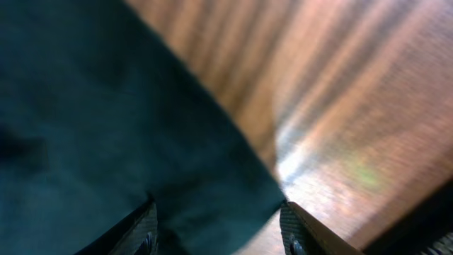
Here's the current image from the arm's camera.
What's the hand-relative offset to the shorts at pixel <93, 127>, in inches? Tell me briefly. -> Looks like 1.7 in left, 1.5 in up and 0.1 in back.
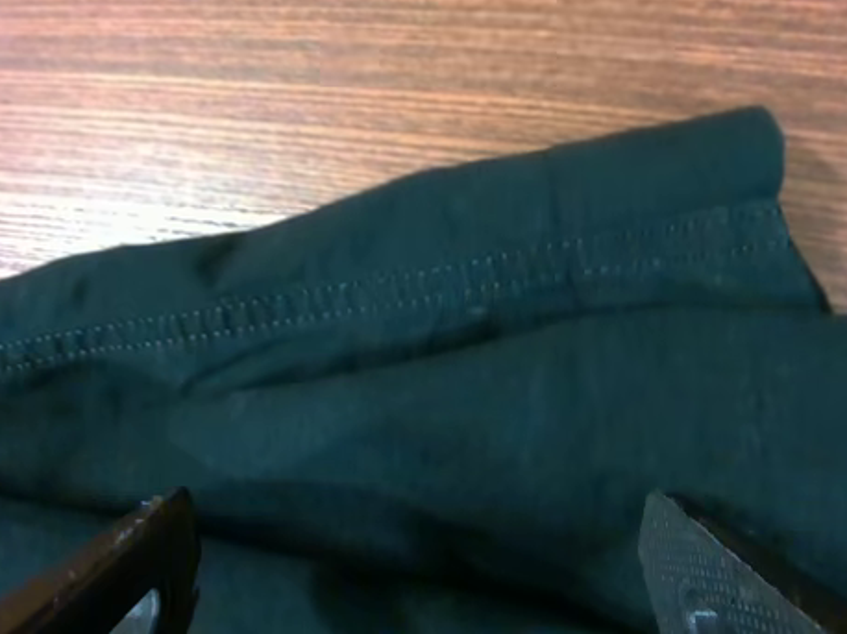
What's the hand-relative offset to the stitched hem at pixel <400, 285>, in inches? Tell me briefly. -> Looks like 0.3 in left, 0.5 in up and 2.6 in forward.
